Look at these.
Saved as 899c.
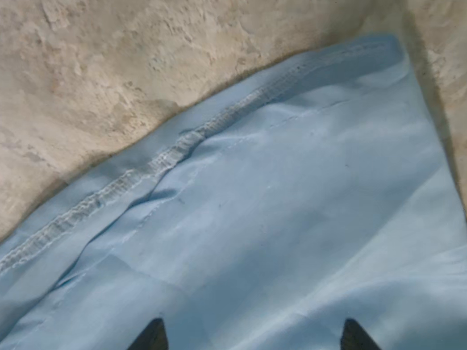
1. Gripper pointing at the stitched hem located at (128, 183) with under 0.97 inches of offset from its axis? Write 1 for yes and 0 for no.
0
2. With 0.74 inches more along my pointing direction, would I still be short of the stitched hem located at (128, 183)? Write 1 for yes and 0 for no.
1
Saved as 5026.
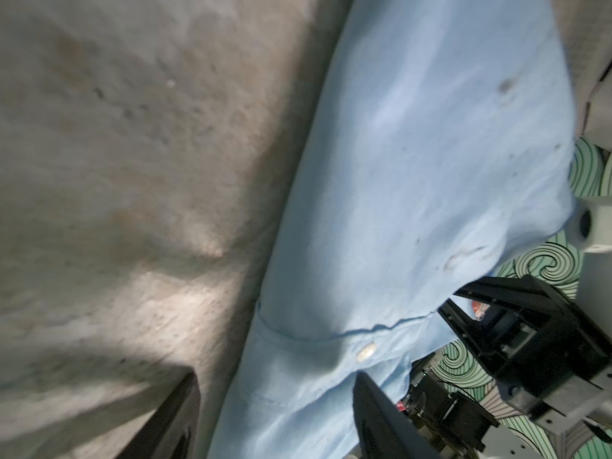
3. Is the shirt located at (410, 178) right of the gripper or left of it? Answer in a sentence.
The answer is right.
